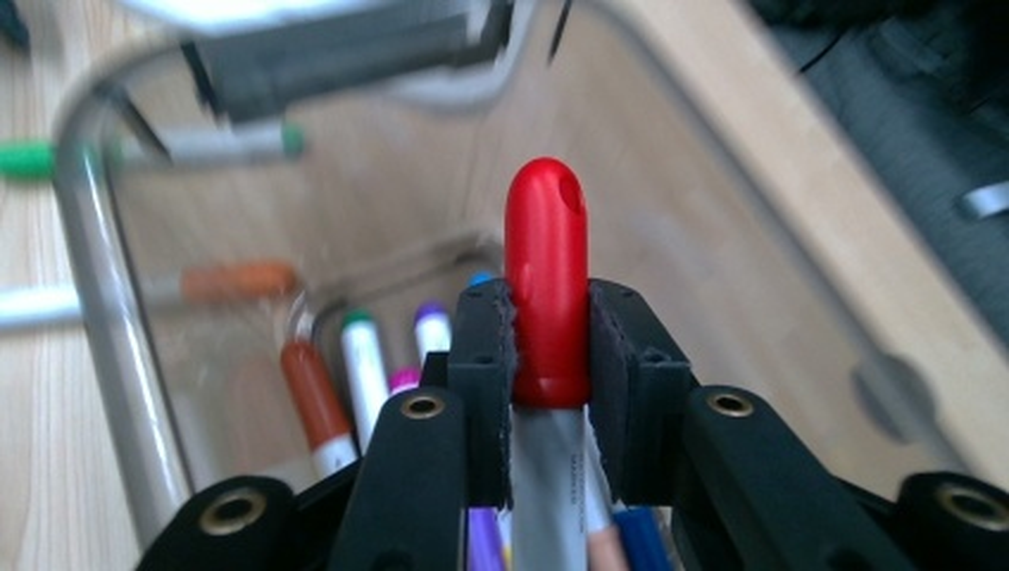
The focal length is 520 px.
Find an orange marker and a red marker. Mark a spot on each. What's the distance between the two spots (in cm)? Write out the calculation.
Orange marker: pixel (320, 410), depth: about 20.8 cm
Red marker: pixel (543, 217), depth: about 10.1 cm
Difference across the image: about 10.3 cm
Depth difference = 20.8 - 10.1 = 10.7 cm
Straight-line distance = sqrt(difference across the image^2 + depth difference^2) = sqrt(10.3^2 + 10.7^2) = 14.9 cm
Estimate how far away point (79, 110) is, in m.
0.119
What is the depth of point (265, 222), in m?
0.254
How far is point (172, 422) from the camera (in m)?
0.098
